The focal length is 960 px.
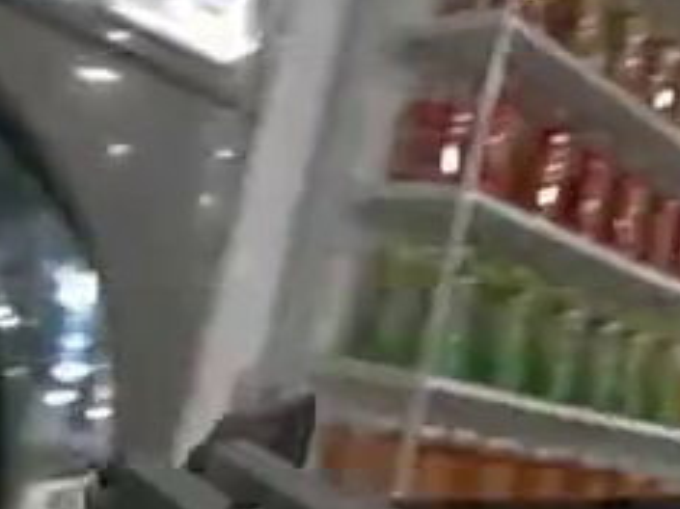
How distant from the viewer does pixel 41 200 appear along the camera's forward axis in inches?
24.57

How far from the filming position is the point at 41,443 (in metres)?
0.628

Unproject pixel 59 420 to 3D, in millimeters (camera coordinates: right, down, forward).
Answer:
(-171, 102, 637)

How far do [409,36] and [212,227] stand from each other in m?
1.128

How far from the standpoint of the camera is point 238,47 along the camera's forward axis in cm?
71.0

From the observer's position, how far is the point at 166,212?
68.8 cm

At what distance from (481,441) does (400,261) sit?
393 millimetres

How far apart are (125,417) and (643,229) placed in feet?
5.261

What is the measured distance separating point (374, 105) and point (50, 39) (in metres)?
1.226

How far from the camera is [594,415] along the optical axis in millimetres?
1937

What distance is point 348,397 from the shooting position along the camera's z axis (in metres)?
1.751

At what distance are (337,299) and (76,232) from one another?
1164mm

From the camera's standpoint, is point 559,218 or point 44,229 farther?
point 559,218

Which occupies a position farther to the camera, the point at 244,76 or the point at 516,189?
the point at 516,189

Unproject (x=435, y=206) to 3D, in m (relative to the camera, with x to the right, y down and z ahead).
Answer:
(0.166, -0.083, 1.636)

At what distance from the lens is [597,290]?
2072mm

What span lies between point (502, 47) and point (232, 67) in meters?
0.974

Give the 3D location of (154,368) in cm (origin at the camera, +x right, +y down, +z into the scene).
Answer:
(-12.3, 7.7, 69.1)

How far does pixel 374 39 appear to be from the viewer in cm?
181.5

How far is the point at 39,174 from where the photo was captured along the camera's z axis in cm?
62.2

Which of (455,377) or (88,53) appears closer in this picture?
(88,53)
